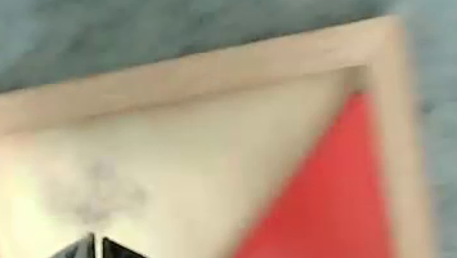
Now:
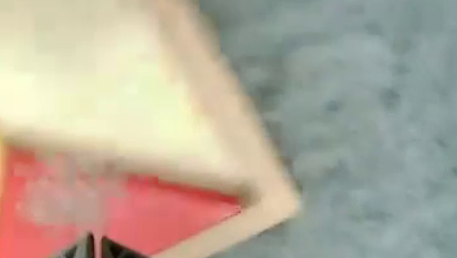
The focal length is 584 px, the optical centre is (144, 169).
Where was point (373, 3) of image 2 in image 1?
out of view
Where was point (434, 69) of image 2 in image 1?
out of view
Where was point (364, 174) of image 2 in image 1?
out of view
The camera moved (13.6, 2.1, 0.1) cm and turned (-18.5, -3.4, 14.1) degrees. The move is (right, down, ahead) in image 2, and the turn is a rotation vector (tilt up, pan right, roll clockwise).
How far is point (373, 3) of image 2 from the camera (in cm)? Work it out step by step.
Same point in image 1: out of view, so can't triangulate
Estimated depth ~ 14.8 cm
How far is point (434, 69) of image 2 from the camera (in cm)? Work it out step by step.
Same point in image 1: out of view, so can't triangulate
Estimated depth ~ 15.8 cm
